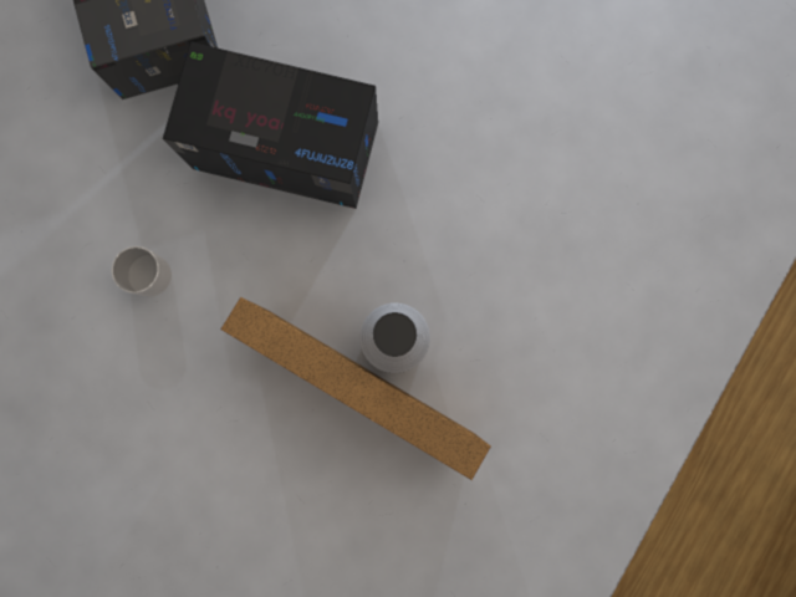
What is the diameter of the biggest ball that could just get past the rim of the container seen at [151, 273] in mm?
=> 38
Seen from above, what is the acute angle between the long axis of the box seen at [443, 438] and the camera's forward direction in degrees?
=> 60
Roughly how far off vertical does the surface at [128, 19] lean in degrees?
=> 90
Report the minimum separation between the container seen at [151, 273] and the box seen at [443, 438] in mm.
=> 89
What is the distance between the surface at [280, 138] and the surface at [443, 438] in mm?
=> 269
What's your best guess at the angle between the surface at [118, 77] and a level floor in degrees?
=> 90
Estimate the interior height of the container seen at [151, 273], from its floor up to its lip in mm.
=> 32
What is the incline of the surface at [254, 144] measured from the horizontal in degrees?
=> 0
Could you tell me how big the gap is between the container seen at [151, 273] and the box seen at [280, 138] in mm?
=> 85
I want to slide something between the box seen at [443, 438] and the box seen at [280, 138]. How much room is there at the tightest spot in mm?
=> 110
